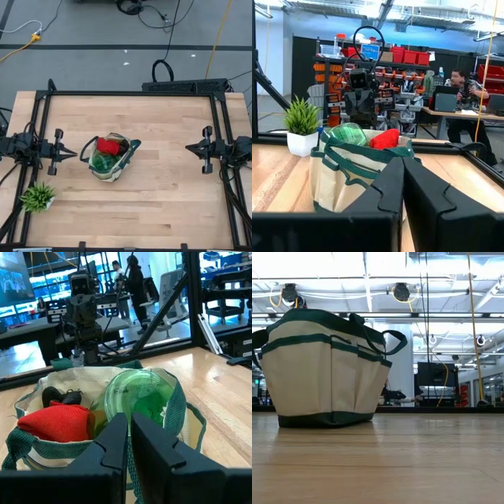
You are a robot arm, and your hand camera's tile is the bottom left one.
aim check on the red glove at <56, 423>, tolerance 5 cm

nope

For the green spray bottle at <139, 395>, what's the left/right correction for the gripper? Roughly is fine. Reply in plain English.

Should be 2 cm to the right.

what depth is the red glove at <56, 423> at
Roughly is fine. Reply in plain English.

Around 19 cm.

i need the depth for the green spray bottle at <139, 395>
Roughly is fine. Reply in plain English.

The green spray bottle at <139, 395> sits about 18 cm away.

